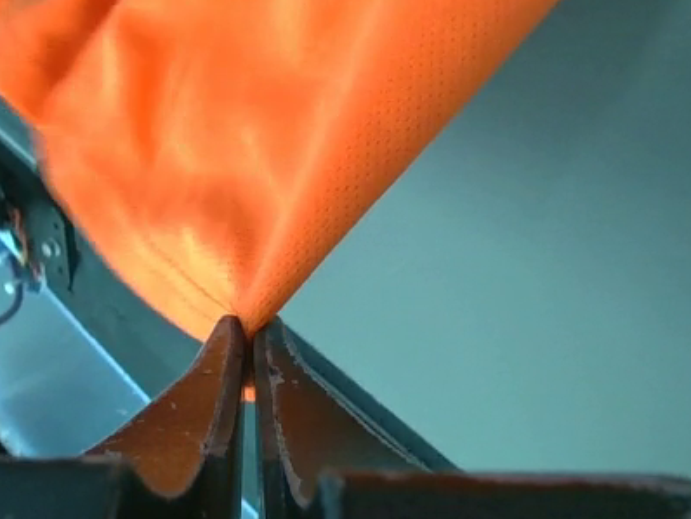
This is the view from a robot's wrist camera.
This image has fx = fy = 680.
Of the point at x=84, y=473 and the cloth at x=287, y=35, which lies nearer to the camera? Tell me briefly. Closer: the point at x=84, y=473
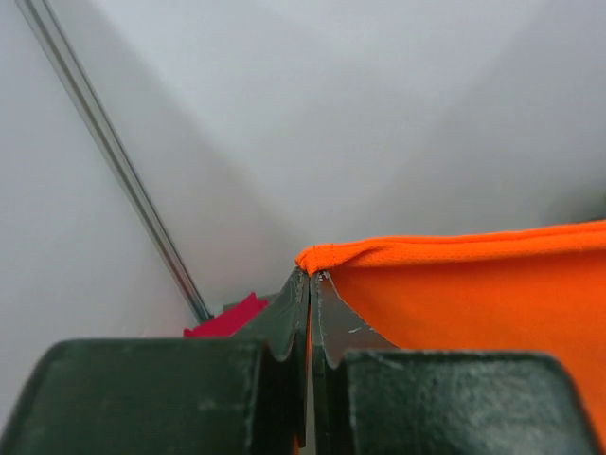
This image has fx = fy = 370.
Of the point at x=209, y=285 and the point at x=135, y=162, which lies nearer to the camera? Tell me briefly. Closer: the point at x=135, y=162
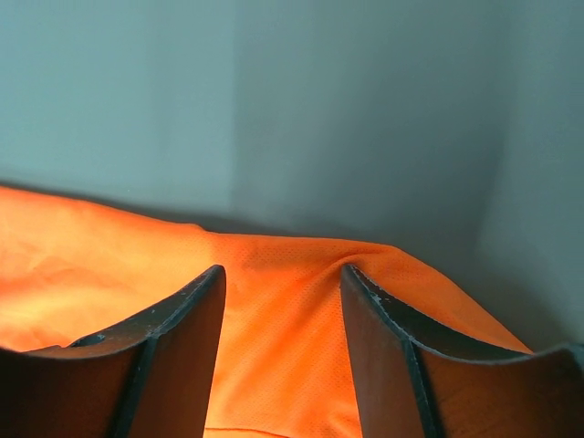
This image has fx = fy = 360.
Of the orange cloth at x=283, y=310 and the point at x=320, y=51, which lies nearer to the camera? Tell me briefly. Closer: the point at x=320, y=51
